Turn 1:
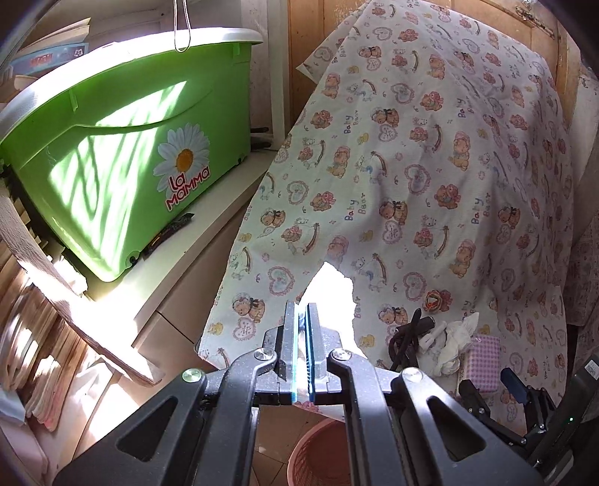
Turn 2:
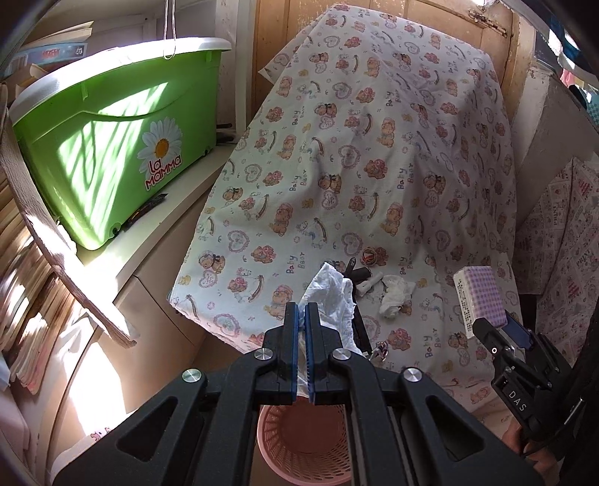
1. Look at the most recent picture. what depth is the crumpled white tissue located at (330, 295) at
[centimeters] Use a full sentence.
In camera coordinates, the crumpled white tissue located at (330, 295) has a depth of 13cm.
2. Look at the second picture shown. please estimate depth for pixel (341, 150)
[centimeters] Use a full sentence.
Pixel (341, 150) sits 31cm from the camera.
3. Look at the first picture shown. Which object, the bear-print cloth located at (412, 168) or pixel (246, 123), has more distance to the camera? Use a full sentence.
Of the bear-print cloth located at (412, 168) and pixel (246, 123), the more distant from the viewpoint is pixel (246, 123).
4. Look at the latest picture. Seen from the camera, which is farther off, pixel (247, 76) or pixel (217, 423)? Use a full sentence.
Of pixel (247, 76) and pixel (217, 423), the one farther from the camera is pixel (247, 76).
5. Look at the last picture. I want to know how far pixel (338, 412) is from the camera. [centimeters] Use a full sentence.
The range from the camera to pixel (338, 412) is 50cm.
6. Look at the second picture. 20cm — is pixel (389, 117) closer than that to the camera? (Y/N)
N
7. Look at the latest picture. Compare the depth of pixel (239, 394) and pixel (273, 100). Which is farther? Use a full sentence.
Comparing pixel (273, 100) and pixel (239, 394), the more distant object is pixel (273, 100).
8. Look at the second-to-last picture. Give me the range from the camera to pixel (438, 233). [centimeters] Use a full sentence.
Relative to the camera, pixel (438, 233) sits at a depth of 24cm.
